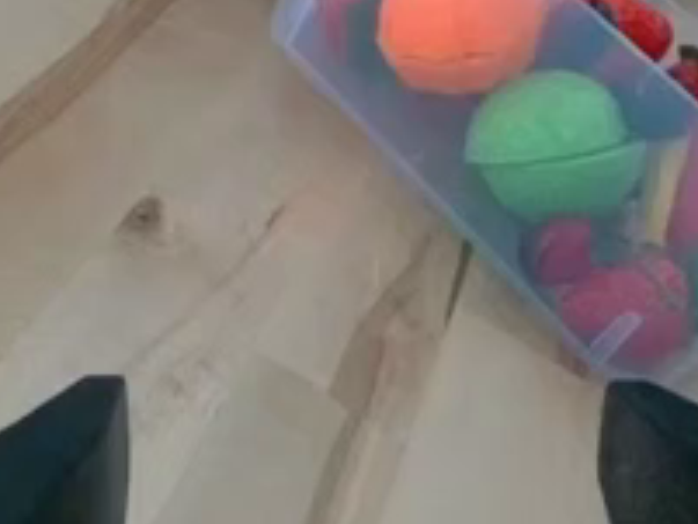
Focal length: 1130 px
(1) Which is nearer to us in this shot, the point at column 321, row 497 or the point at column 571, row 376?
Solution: the point at column 321, row 497
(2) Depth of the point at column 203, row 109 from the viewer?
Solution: about 26.3 cm
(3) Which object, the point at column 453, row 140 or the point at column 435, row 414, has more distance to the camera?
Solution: the point at column 453, row 140
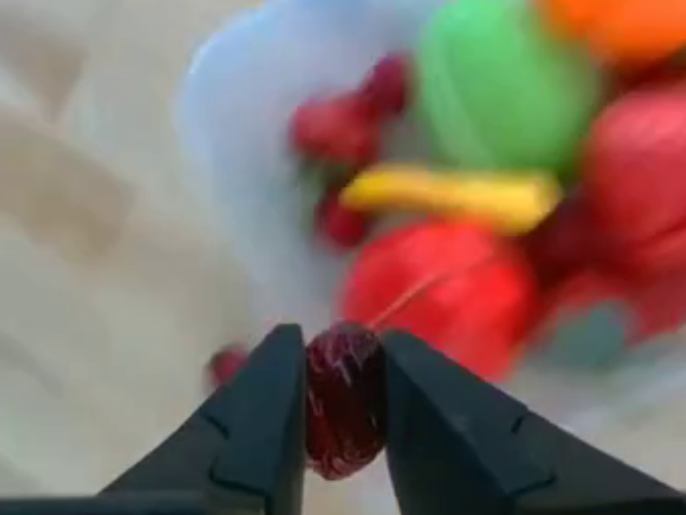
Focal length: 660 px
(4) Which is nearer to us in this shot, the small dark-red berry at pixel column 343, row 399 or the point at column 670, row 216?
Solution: the small dark-red berry at pixel column 343, row 399
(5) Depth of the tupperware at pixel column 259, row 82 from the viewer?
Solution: about 25.8 cm
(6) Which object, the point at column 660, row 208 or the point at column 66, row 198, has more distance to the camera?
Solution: the point at column 66, row 198
